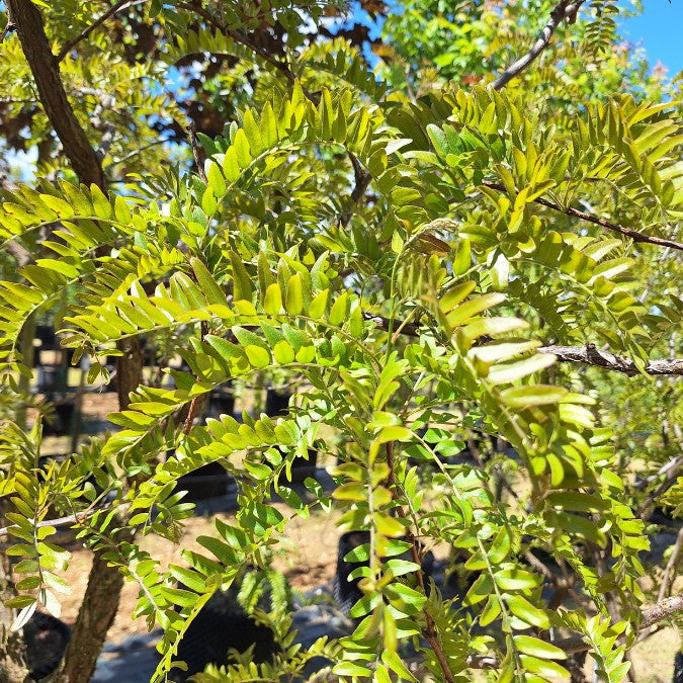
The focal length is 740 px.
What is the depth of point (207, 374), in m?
0.85
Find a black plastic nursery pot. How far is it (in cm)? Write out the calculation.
Pixel: (347, 567)
Opposite edges: (334, 578), (430, 550)
Span in the image = √((430 − 334)² + (578 − 550)²) = 100 px
Real span ≈ 40.0 cm
Depth = focal length × real span / span in the image = 740 × 40.0 / 100 = 296.0 cm
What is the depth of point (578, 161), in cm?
96.4
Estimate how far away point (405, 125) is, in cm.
100.5
